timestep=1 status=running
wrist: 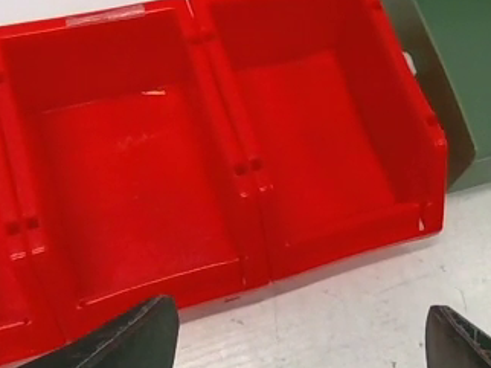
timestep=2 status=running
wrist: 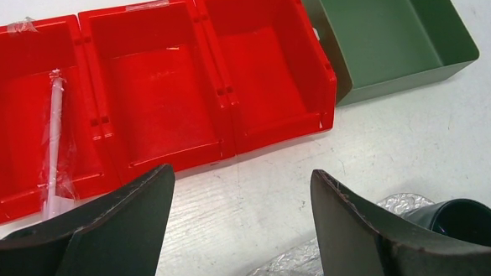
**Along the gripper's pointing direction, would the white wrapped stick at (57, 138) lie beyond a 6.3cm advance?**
yes

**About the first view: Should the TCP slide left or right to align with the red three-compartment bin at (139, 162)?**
left

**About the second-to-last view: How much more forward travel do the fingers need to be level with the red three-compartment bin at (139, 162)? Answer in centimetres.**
21.7cm

